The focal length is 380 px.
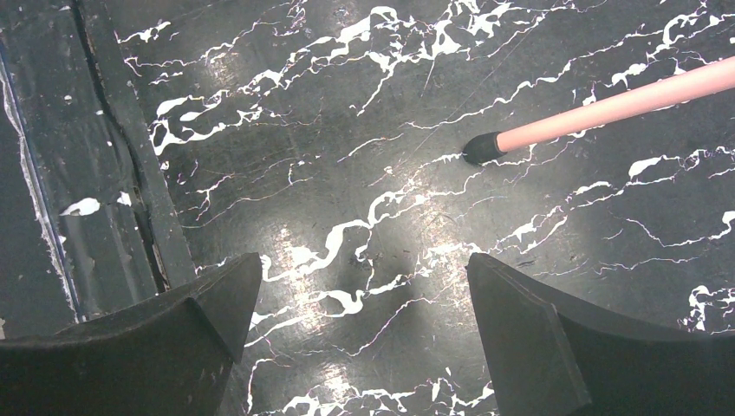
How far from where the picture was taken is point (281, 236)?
0.922 ft

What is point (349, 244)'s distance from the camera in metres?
0.279

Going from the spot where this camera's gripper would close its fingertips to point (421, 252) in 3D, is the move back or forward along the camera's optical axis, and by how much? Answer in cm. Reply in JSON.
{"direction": "forward", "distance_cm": 12.7}

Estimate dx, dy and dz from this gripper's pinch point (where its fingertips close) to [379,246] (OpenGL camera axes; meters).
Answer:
(0.010, -0.007, -0.129)

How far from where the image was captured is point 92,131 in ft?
0.975

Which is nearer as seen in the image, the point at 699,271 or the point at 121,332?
the point at 121,332

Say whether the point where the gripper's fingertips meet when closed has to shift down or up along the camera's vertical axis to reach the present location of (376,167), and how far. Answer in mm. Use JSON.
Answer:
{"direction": "up", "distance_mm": 52}

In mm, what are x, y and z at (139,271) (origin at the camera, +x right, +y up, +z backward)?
(-174, -46, -285)

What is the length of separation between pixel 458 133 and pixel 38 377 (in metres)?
0.272

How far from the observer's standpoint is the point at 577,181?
27.8 centimetres

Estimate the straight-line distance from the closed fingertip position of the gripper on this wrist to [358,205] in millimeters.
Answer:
134

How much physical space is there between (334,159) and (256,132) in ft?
0.214

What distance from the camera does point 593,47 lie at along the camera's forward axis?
11.30 inches

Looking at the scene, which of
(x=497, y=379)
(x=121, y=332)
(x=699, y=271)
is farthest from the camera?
(x=699, y=271)

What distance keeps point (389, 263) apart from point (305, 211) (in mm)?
73

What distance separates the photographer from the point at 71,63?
0.303 metres

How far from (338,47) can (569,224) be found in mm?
221

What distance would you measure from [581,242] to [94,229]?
0.369 meters

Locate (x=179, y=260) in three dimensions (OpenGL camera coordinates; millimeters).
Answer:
(-143, -37, -283)

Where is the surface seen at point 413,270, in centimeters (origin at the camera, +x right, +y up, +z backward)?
(3.3, -4.3, -27.5)

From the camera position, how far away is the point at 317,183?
0.932ft

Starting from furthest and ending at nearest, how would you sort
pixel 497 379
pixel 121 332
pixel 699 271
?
pixel 699 271 > pixel 497 379 > pixel 121 332

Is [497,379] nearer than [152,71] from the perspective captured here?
Yes

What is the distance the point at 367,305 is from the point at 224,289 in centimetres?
17.3

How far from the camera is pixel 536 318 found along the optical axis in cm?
8.9

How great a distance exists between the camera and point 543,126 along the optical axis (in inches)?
8.95

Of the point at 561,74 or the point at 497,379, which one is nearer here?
the point at 497,379
